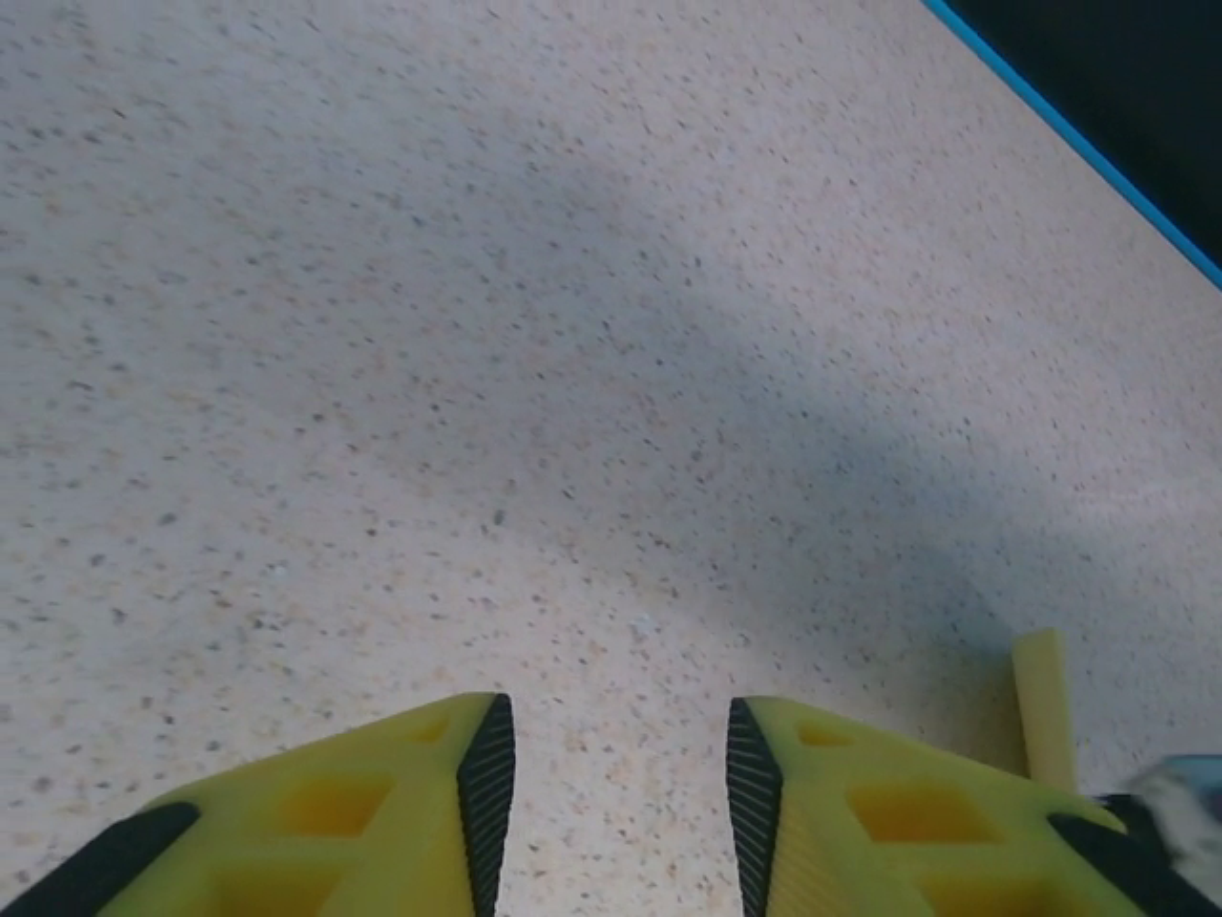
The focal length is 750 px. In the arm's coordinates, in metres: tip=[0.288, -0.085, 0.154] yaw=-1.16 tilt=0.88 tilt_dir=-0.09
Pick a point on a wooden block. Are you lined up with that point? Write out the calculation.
Wooden block: pixel (1041, 705)
Going straight down, the gripper lands at: (369, 691)
Offset right in the picture ≈ 0.282 m
Offset up in the picture ≈ -0.008 m
Picture right, in the arm's axes = (cos(yaw), sin(yaw)) = (cos(-1.16), sin(-1.16)) = (0.399, -0.917)
Picture up, in the arm's axes = (-sin(yaw), cos(yaw)) = (0.917, 0.399)
Move = offset right * picture right + offset up * picture up = 0.282 * (0.399, -0.917) + (-0.008) * (0.917, 0.399) = (0.105, -0.262) m
New position = tip + move = (0.288, -0.085) + (0.105, -0.262) = (0.393, -0.347) m
Distance to move = sqrt(0.105^2 + (-0.262)^2) = 0.282 m
Lined up (within 0.02 m)? 0.282 >= 0.02, so no
